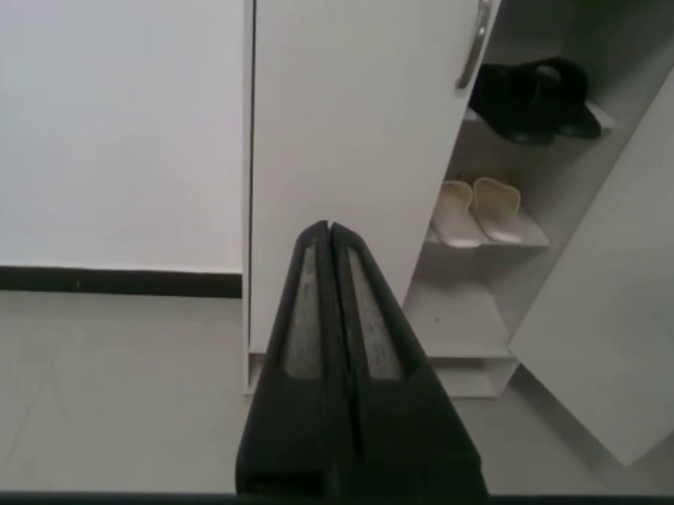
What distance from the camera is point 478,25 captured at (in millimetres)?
393

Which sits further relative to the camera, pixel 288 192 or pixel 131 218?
pixel 131 218

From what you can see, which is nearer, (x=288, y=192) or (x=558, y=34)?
(x=288, y=192)

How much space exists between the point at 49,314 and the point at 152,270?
19.3cm

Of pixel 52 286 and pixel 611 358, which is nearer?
pixel 611 358

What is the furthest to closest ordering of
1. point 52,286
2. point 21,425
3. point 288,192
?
point 52,286, point 21,425, point 288,192

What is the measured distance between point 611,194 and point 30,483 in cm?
78.5

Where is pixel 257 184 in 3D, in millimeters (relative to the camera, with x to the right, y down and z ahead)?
(-80, -68, 456)

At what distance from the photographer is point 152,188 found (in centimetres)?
70.0

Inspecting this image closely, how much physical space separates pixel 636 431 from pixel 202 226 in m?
0.65

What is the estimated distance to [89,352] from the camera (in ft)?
2.37

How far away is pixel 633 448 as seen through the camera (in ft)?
1.90

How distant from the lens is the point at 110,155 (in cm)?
65.7

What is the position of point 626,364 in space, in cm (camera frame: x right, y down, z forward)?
(32.9, 12.8, 55.8)

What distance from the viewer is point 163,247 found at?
30.42 inches

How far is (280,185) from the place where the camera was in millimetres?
462

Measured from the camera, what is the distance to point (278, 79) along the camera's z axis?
0.39 metres

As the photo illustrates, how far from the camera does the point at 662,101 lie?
47.4 centimetres

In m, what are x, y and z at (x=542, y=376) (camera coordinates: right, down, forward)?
(0.283, 0.173, 0.669)

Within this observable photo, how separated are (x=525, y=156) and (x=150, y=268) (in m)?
0.64

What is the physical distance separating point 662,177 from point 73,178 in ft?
2.45

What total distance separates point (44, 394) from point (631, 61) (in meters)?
0.88

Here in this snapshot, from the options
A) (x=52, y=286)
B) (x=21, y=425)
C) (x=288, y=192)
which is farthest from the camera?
(x=52, y=286)
